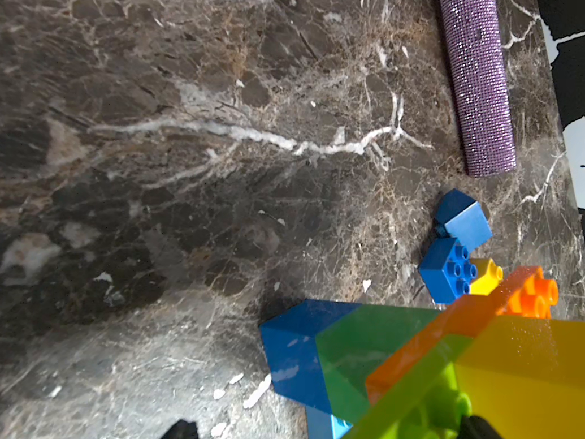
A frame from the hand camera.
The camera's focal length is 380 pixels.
range offset the spot at <409, 237> behind the spot at <14, 63> = 127 mm
distance from camera to the spot at <570, 360> = 87 mm
nearer to lens (the spot at <563, 398> / the spot at <485, 349>) = the spot at <563, 398>
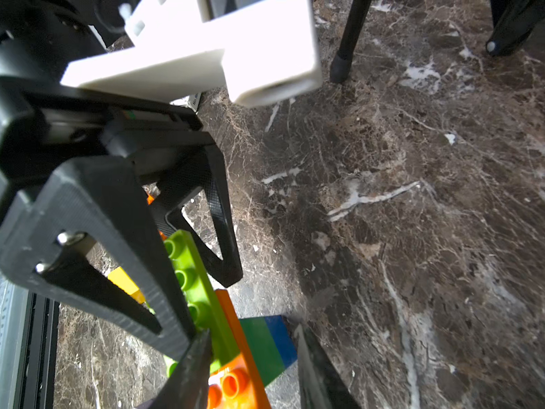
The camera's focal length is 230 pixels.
range offset the spot at <347, 318> behind the spot at <261, 40> = 107 mm
distance from camera to the spot at <455, 345> = 155 mm
nearer to lens (the spot at <51, 102> / the spot at <278, 195>) = the spot at <51, 102>
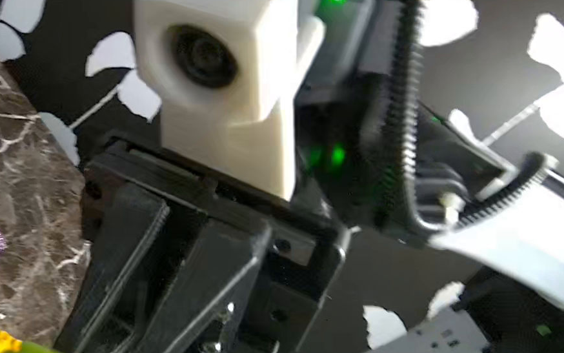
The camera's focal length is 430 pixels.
range offset the spot at <518, 70> behind the spot at <444, 342> = 270 mm
distance from camera to the spot at <448, 112> = 714 mm
nearer to lens (the spot at <59, 227> / the spot at <170, 335>) = the spot at <170, 335>
